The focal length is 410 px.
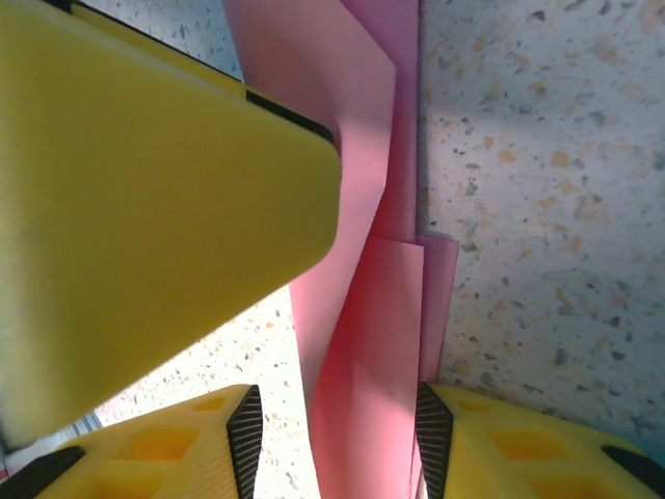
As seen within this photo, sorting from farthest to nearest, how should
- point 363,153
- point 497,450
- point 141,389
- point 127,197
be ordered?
point 141,389
point 363,153
point 497,450
point 127,197

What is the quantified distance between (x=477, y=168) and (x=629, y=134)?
0.03 metres

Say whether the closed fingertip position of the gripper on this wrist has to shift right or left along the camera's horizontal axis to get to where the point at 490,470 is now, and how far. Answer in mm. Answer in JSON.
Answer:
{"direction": "right", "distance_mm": 21}

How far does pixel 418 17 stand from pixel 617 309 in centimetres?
6.8

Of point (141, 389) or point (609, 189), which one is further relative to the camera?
point (141, 389)

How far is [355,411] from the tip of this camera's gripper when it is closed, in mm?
18

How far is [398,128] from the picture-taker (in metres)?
0.09

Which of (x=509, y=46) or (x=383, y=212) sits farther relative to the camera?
(x=383, y=212)

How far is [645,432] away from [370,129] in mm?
74

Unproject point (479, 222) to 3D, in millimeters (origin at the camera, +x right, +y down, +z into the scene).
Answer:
(29, -6, 81)

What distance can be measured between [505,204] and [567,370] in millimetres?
33

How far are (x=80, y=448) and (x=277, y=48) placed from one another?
95mm

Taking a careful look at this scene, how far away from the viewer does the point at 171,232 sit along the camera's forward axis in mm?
37

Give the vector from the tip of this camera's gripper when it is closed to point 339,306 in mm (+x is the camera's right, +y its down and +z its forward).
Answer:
(0, -21, 13)

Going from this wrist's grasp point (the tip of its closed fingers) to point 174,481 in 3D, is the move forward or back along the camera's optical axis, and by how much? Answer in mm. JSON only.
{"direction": "back", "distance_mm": 38}

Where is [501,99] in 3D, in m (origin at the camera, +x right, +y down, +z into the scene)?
(0.031, -0.029, 0.075)

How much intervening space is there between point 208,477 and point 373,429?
0.182 feet

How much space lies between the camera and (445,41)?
0.08 meters

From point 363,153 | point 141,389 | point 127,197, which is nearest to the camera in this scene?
point 127,197

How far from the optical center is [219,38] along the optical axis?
0.13 metres

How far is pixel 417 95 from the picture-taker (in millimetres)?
87

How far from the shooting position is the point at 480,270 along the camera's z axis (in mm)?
83

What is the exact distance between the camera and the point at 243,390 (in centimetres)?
8.5

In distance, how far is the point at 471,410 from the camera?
0.247ft

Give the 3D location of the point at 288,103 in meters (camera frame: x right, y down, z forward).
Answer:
(-0.012, -0.038, 0.103)

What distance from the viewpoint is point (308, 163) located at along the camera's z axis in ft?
0.15
